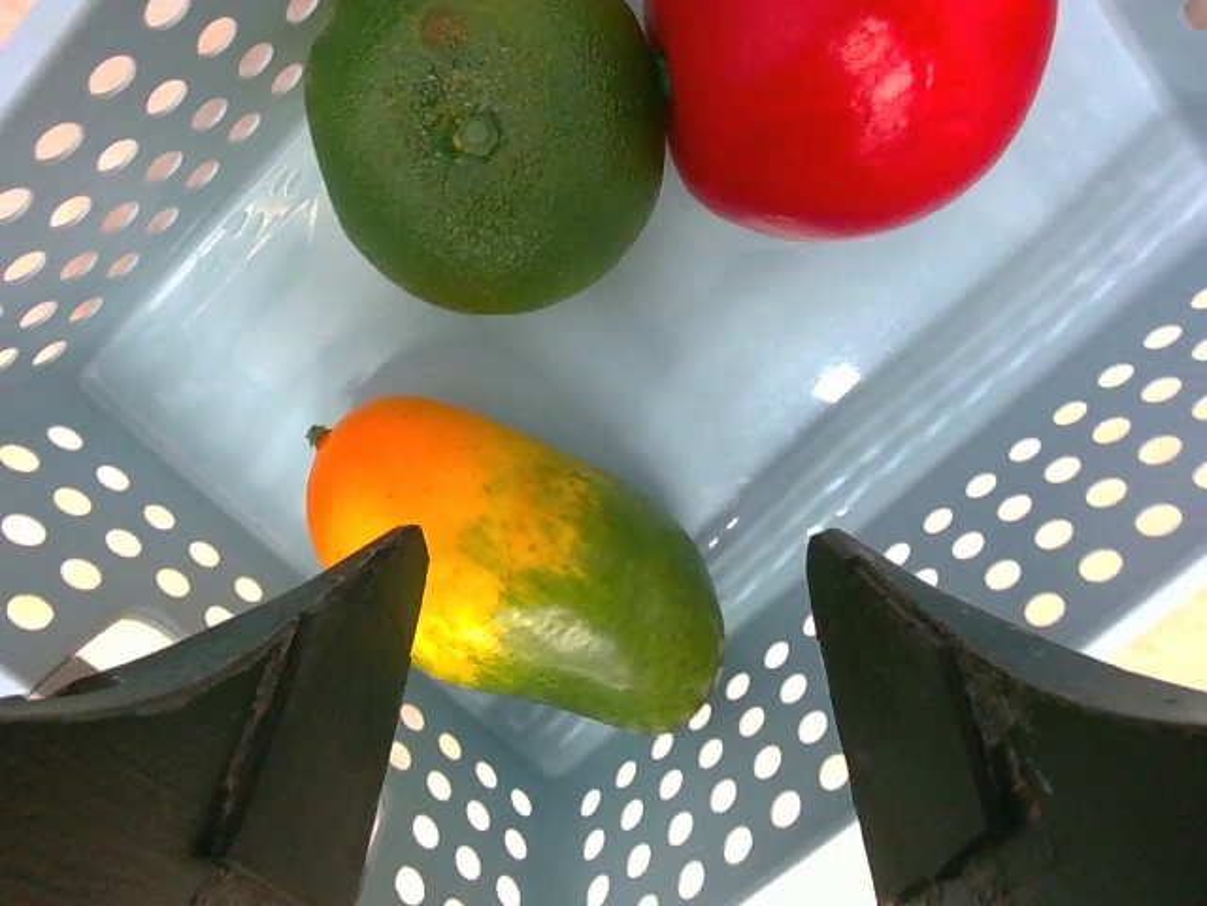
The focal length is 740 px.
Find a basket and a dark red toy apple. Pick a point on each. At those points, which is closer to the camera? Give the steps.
Basket: at (966, 387), depth ≈ 21.5 cm
Dark red toy apple: at (832, 117), depth ≈ 12.4 cm
Compare the depths: 12.4 < 21.5
Closer to the camera: dark red toy apple
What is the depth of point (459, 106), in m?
0.136
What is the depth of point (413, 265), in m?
0.146
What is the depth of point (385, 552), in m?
0.130
